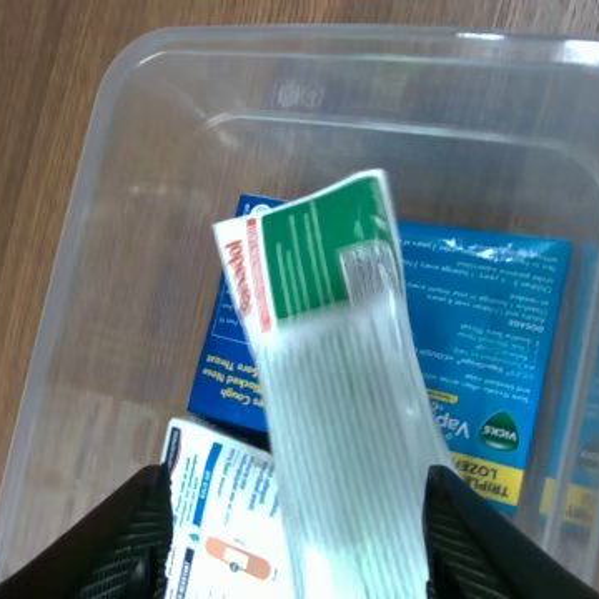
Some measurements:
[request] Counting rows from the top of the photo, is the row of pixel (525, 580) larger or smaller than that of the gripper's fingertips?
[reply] larger
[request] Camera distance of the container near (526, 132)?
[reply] 19.5 centimeters
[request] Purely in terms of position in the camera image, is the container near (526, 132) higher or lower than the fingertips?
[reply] higher
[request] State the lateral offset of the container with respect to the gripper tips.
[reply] 8.2 centimeters to the right
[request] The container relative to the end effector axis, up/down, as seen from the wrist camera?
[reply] 4.1 centimeters up
